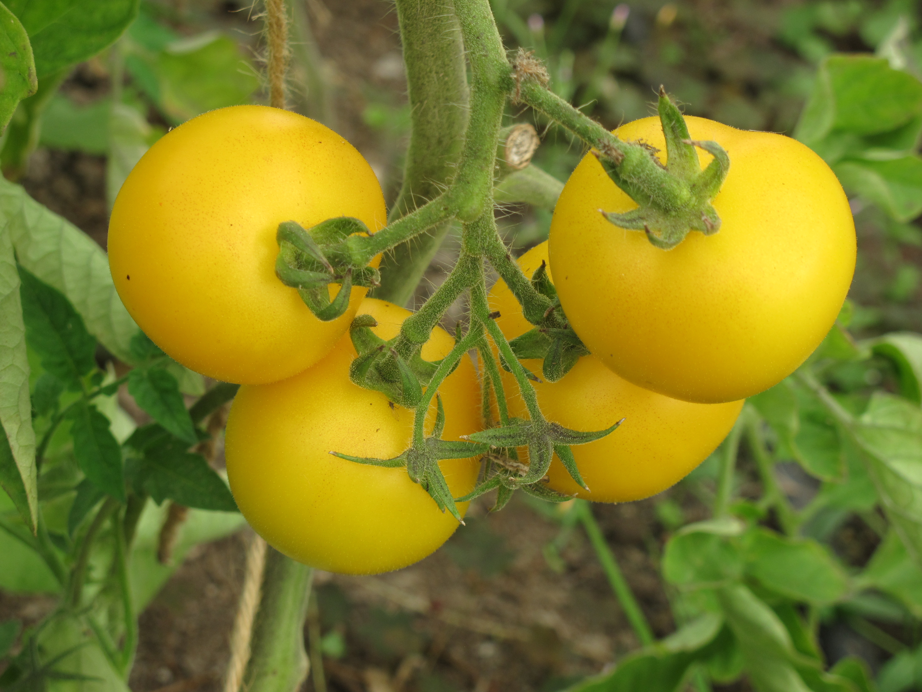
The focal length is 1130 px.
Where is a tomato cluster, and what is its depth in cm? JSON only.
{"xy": [601, 289], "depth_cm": 23.1}
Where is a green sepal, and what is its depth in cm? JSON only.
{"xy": [668, 185], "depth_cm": 21.6}
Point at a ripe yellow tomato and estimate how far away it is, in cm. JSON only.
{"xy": [713, 278], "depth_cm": 22.5}
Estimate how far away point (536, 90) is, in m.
0.233
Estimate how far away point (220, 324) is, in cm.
24.1
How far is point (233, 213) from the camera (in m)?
0.239
